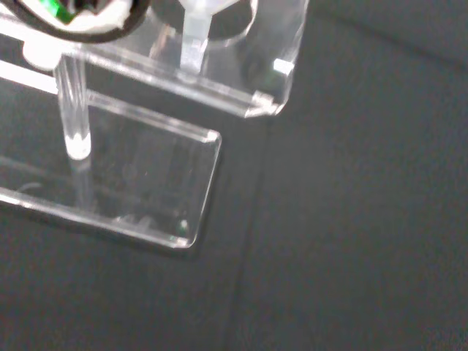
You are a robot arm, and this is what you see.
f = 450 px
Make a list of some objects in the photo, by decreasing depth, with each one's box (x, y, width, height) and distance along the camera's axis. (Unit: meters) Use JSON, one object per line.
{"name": "clear acrylic rack", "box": [0, 0, 308, 249], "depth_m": 0.319}
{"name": "clear plastic tube", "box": [53, 56, 38, 104], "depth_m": 0.233}

